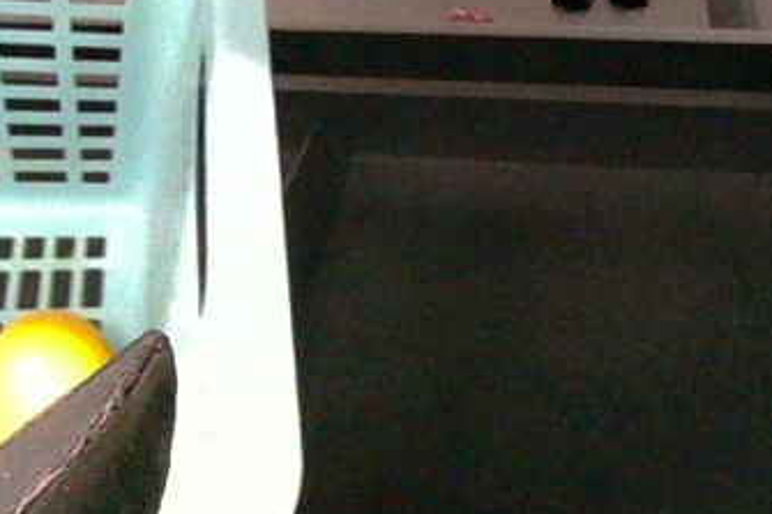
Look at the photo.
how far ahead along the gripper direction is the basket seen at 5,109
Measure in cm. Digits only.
26.4
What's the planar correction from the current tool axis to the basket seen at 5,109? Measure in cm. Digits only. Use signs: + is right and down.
-20.4, 10.0
